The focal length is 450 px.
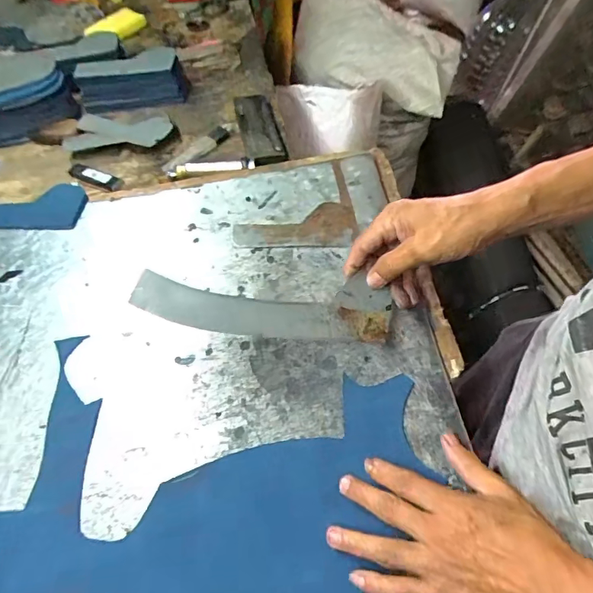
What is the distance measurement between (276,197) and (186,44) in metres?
0.499

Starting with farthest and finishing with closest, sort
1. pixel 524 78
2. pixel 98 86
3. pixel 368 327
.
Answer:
pixel 524 78
pixel 98 86
pixel 368 327

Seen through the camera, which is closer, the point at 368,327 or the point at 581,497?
the point at 581,497

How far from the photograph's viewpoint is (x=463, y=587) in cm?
29.8

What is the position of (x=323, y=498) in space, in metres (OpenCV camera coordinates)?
(0.023, 0.169, 0.376)

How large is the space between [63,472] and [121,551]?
8.7 centimetres

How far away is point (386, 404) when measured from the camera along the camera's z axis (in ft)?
1.353

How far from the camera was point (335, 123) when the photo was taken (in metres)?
0.935

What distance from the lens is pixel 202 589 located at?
1.122ft

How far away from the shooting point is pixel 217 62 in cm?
81.2

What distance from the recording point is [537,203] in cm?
35.9

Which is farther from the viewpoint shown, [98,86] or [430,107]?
[430,107]

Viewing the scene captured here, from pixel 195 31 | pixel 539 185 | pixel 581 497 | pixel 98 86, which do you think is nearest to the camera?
pixel 581 497

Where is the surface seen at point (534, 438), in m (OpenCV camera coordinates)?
(0.218, 0.130, 0.411)

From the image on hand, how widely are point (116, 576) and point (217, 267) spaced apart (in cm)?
30.0

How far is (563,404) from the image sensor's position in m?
0.323

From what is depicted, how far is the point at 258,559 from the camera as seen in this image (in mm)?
352

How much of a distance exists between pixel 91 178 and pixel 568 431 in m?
0.617

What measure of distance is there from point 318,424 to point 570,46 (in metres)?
1.680

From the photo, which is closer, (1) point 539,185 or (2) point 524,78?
(1) point 539,185

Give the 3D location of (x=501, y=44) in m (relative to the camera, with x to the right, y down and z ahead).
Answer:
(0.699, -0.857, 1.531)

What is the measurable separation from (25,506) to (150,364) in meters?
0.152

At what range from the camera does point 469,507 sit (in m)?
0.309
